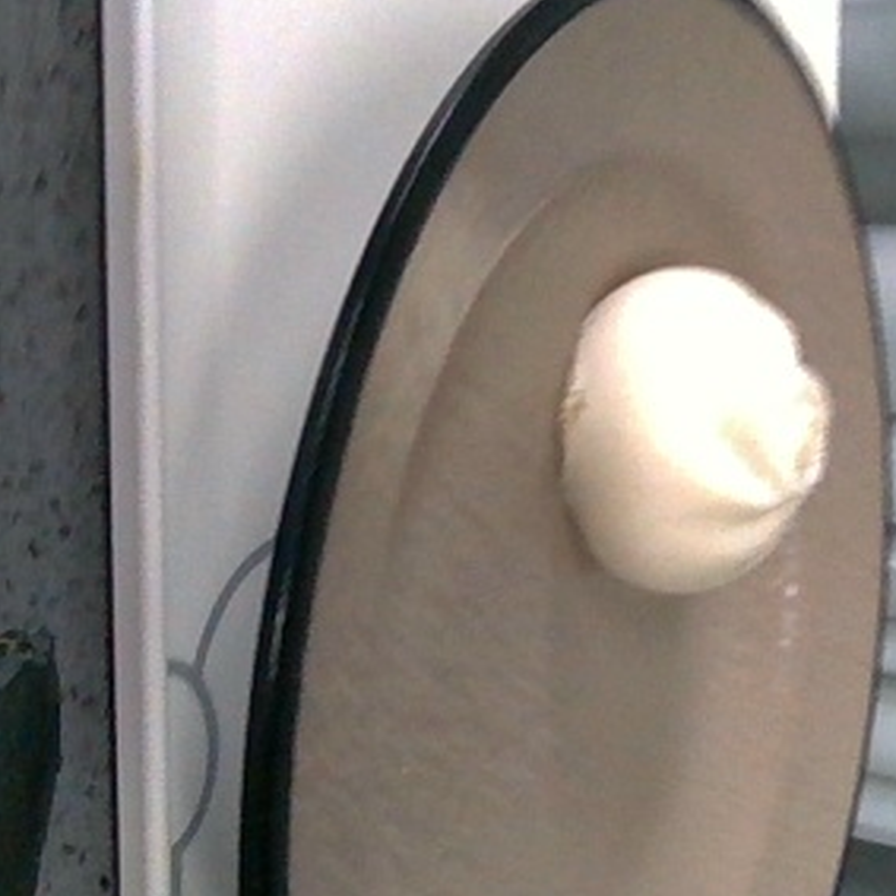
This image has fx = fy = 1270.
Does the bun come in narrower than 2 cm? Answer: Nope.
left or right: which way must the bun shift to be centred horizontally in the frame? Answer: left
